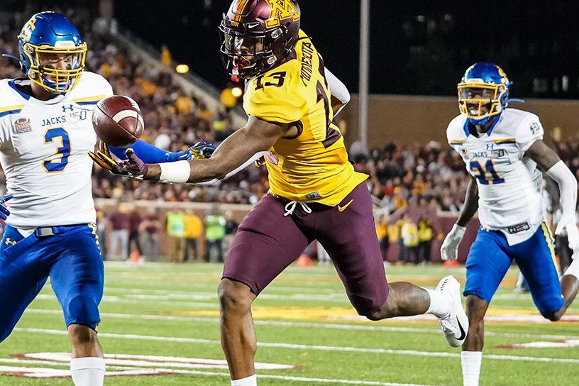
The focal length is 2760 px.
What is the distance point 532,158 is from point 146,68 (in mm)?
53684

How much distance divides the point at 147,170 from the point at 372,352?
36.3ft

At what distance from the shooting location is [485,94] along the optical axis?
15514 millimetres

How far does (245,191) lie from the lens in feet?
202

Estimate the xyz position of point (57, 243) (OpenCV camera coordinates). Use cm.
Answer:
(-99, 21, 1179)

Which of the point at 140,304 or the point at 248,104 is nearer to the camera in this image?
the point at 248,104

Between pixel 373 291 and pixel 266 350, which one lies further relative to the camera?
pixel 266 350

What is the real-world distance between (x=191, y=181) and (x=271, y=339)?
12683 mm

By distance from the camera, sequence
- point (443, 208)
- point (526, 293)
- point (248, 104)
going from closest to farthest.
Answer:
point (248, 104) < point (526, 293) < point (443, 208)

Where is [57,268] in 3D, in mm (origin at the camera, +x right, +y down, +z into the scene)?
(-985, 321, 11732)

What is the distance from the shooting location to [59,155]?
1203 cm

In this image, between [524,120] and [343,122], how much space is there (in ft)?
184

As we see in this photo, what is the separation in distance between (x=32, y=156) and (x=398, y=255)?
4500 centimetres

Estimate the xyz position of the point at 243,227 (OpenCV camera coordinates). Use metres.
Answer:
(-0.19, 0.14, 11.35)

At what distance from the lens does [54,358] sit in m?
18.5

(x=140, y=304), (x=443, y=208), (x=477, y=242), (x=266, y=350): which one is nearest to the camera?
(x=477, y=242)

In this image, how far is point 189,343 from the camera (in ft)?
70.8

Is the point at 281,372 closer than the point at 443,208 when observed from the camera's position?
Yes

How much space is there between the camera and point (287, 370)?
58.0ft

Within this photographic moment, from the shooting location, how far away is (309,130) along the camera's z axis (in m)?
11.0

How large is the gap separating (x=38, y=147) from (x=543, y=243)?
15.3 feet

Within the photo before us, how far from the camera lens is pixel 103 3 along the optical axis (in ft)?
243

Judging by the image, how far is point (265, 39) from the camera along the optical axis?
10956 mm
